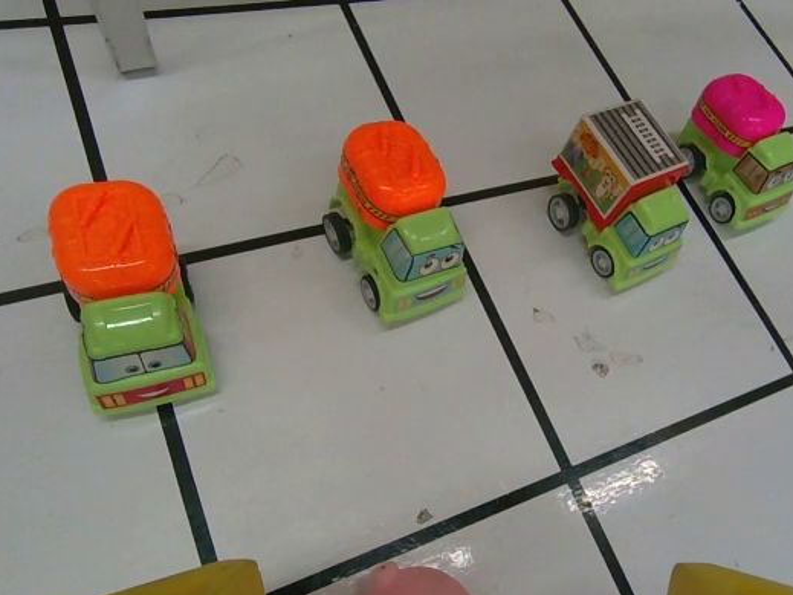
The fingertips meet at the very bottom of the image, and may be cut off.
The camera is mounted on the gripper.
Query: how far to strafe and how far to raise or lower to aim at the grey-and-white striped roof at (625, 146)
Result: right: 5.0 centimetres, then up: 5.2 centimetres
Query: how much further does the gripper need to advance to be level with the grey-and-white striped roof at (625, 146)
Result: 12.9 centimetres
